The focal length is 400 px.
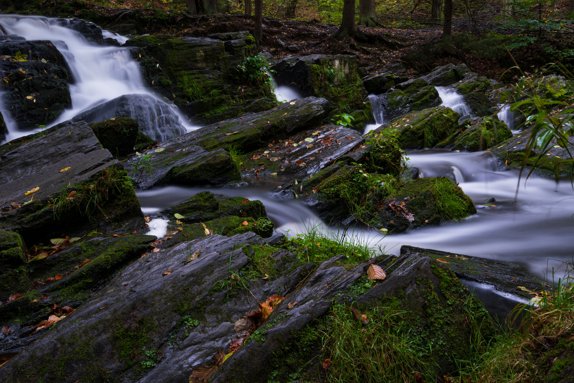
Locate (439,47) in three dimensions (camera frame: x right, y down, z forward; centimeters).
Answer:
(572, -541, 1494)

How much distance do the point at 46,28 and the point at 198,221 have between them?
38.2 ft

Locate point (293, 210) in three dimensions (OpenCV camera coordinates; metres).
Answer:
(0.10, 0.27, 6.21)

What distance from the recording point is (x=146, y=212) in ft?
17.9

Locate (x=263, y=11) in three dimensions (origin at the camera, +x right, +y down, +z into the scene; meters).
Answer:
(-1.47, -11.28, 24.52)

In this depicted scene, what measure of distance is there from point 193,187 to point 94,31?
30.0ft

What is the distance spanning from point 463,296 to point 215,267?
1.77 metres

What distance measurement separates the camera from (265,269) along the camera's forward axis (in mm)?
3216

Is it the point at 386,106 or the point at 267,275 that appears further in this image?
the point at 386,106

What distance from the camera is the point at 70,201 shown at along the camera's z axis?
14.0 ft

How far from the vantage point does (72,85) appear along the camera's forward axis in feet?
32.8

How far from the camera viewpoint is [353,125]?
1068 centimetres

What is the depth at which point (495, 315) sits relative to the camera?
3.07 meters

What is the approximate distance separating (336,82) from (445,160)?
4.93 meters

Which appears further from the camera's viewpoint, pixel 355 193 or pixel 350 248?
pixel 355 193

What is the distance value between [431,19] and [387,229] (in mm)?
21593

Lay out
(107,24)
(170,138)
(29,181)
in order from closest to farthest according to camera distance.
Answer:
(29,181)
(170,138)
(107,24)

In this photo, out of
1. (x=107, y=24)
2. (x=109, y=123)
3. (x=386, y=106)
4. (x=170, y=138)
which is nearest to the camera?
(x=109, y=123)

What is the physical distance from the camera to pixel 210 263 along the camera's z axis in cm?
324

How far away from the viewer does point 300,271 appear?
319cm

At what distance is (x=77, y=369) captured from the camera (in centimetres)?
249

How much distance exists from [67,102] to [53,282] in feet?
23.7

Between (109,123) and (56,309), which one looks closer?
(56,309)
